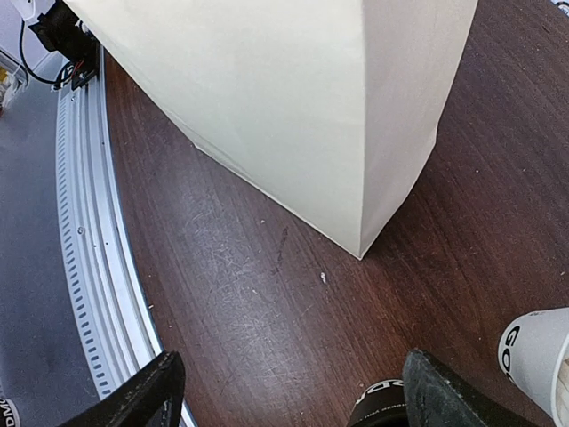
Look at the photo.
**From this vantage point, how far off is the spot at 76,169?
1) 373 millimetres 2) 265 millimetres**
1

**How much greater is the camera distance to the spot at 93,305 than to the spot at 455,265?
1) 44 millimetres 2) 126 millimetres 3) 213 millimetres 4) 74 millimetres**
4

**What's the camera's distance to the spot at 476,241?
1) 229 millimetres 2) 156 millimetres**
1

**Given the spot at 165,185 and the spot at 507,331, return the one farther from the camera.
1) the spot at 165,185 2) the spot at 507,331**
1

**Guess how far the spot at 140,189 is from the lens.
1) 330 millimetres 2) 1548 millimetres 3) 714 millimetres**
1

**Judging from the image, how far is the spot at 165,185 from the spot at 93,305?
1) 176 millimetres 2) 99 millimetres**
1

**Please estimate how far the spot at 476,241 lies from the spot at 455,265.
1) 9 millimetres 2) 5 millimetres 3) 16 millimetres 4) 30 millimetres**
4

